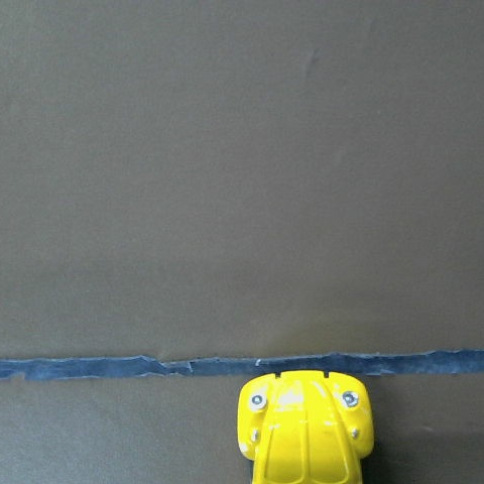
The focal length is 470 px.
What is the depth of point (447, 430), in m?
0.182
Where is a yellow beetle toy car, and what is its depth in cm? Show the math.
Pixel: (306, 429)
Opposite edges: (238, 427), (373, 427)
Size in pixels = 373 - 238 = 135 px
Physical size ~ 4.6 cm
Distance = focal length * physical size / size in pixels = 470 * 4.6 / 135 = 16.0 cm
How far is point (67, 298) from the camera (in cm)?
17.8
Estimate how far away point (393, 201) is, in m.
0.160
